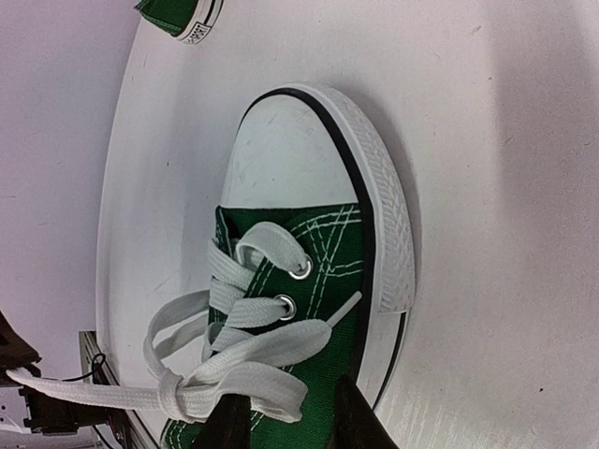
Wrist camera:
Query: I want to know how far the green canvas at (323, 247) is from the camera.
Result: 106 mm
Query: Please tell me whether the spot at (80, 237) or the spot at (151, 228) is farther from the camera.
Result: The spot at (80, 237)
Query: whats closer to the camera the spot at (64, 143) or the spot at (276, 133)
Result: The spot at (276, 133)
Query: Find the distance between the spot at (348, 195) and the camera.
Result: 104 mm
